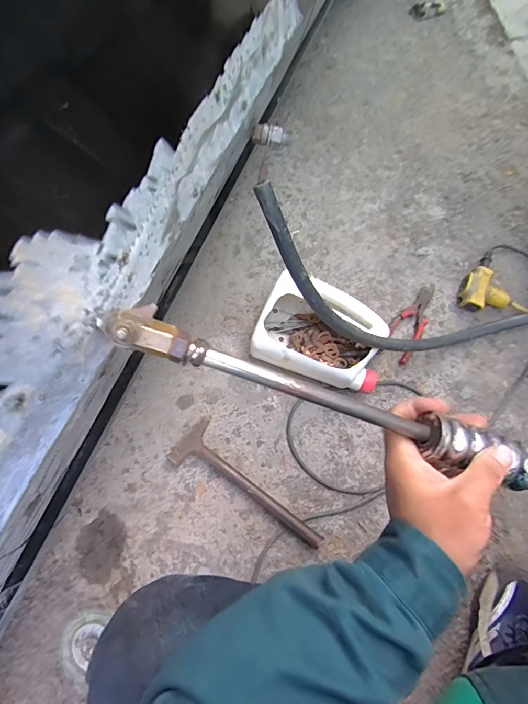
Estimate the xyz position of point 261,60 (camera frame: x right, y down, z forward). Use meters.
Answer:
(-0.002, -0.278, 0.359)

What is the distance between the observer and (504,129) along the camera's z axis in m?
0.90

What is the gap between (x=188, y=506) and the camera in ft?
2.19

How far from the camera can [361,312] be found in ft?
2.30

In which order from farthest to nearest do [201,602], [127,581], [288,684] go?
[127,581] > [201,602] > [288,684]

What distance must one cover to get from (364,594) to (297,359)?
0.41 m

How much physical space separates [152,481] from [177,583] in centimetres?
33.7

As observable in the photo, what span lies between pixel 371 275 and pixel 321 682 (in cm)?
68.6

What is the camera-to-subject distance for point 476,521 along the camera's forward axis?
0.27 m

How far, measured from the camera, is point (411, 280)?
78.8 centimetres

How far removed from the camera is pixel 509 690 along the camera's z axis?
0.820 feet

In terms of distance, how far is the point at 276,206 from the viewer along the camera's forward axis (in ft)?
1.51

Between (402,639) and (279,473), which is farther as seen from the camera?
(279,473)

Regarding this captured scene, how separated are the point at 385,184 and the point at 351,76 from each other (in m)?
0.33

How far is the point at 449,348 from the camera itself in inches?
29.05

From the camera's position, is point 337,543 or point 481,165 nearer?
point 337,543

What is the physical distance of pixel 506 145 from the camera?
2.863ft

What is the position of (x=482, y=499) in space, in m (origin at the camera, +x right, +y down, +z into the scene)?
(0.158, 0.107, 0.277)

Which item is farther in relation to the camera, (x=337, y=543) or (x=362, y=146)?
(x=362, y=146)

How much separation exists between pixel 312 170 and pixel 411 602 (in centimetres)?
83.9

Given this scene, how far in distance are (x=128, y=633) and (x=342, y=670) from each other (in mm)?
179

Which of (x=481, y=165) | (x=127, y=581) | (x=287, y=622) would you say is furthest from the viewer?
(x=481, y=165)

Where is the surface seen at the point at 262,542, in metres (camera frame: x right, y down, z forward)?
(-0.002, 0.322, 0.649)
